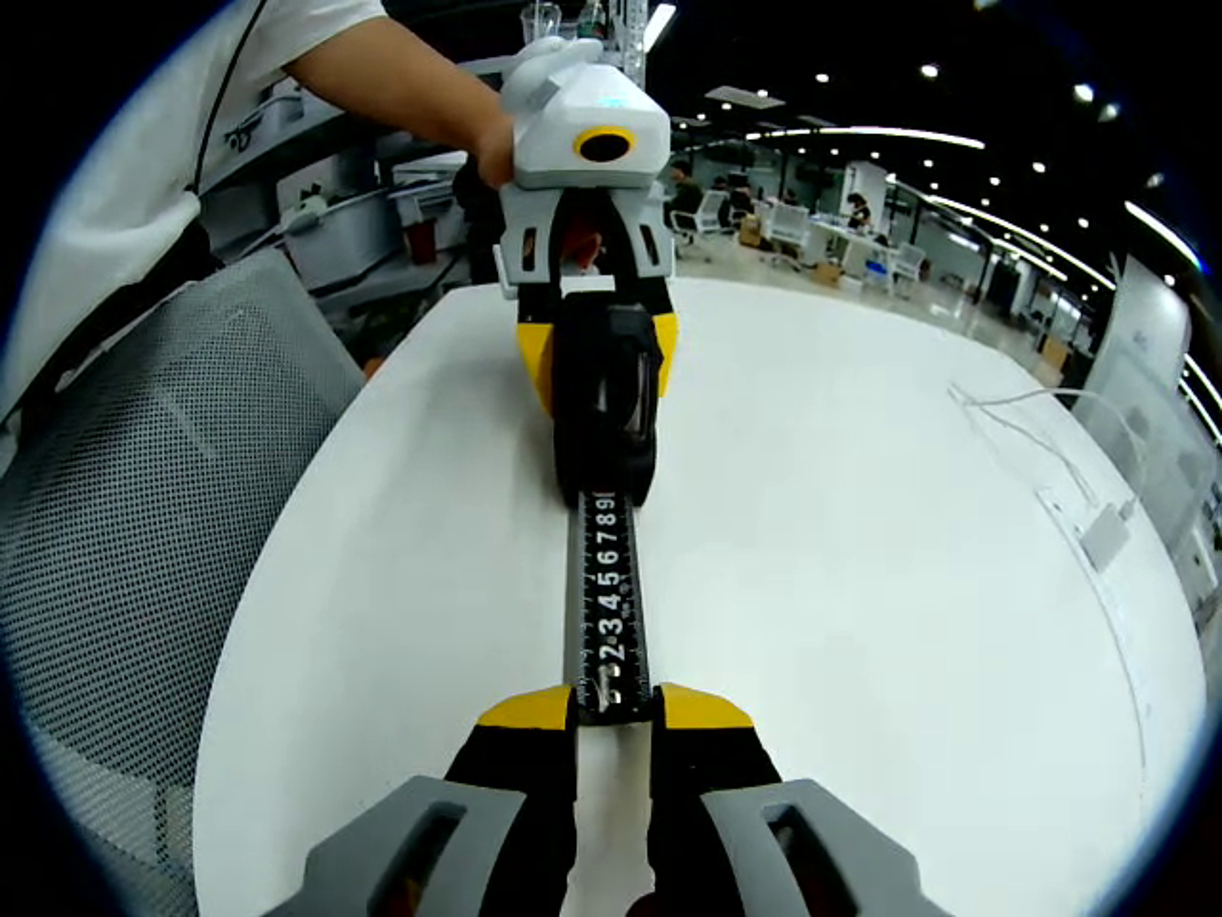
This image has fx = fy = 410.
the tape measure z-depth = 12.0 centimetres
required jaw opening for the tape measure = 2.1 centimetres
